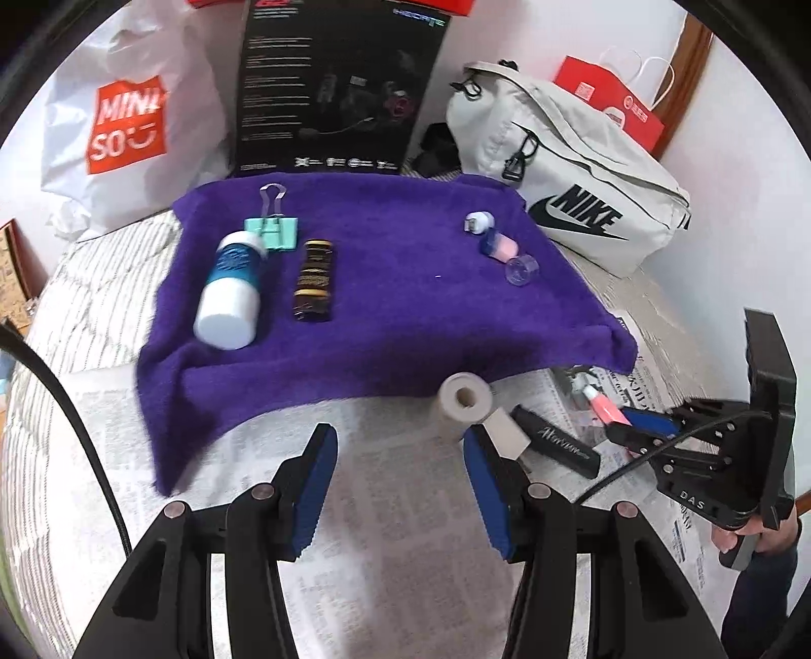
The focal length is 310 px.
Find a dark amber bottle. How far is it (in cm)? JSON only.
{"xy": [314, 284], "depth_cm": 20.1}
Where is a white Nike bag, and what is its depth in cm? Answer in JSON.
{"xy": [578, 188], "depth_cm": 28.5}
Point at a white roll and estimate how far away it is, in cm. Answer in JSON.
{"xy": [464, 398], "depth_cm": 16.7}
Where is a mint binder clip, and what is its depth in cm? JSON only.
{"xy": [270, 231], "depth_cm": 21.8}
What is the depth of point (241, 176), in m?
0.29
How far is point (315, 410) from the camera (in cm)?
16.9
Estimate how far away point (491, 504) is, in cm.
8.0
